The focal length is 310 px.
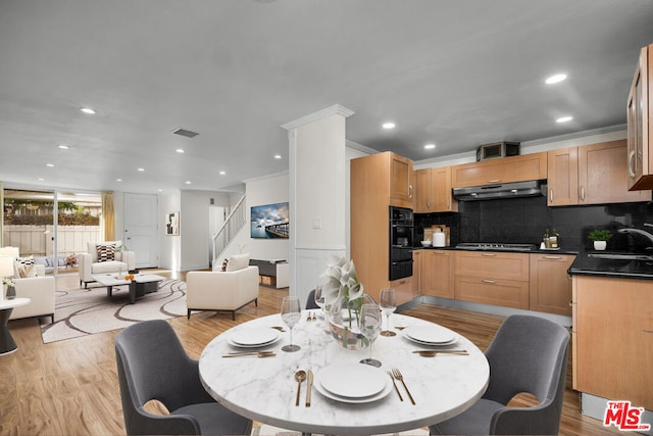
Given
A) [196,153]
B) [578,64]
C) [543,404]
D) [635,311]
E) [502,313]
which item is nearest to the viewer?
[543,404]

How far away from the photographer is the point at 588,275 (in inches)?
77.0

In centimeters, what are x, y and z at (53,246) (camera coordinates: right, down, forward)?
(-728, 76, 826)

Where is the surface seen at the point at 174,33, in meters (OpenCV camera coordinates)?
(-0.98, -1.20, 2.01)

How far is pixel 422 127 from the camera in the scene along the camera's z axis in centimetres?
379

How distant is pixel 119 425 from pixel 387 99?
3.25m

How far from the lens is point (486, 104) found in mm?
3145

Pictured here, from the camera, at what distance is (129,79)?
2.60m

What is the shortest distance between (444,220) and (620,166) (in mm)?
2228

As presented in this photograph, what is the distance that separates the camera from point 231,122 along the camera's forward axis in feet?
12.0

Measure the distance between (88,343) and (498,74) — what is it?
15.4 feet

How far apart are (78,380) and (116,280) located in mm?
3124

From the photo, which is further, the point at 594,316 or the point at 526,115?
the point at 526,115

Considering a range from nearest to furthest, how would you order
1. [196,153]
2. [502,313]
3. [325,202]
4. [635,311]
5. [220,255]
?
[635,311] → [325,202] → [502,313] → [196,153] → [220,255]

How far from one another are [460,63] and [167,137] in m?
3.67

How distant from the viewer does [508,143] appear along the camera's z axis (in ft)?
14.2

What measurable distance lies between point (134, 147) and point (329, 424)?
5.12 meters

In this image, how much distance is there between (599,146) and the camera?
11.7 ft

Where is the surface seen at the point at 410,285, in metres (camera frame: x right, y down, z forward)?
(1.20, 0.96, 4.42)

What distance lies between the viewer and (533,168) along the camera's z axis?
13.2 feet

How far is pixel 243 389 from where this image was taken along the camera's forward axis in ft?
2.92

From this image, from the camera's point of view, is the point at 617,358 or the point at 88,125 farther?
the point at 88,125

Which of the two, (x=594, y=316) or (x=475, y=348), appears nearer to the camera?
(x=475, y=348)
